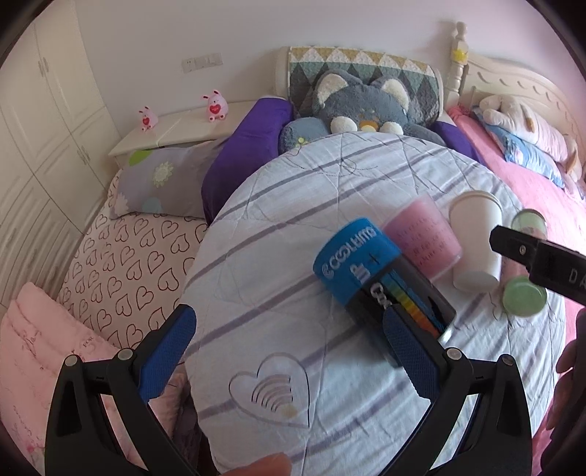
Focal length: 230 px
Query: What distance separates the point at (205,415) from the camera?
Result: Roughly 14.2 centimetres
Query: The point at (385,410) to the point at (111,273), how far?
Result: Roughly 101.7 centimetres
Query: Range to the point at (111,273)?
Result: Roughly 73.0 centimetres
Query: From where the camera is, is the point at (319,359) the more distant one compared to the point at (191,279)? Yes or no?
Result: No
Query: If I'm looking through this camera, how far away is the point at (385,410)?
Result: Roughly 13.0 centimetres
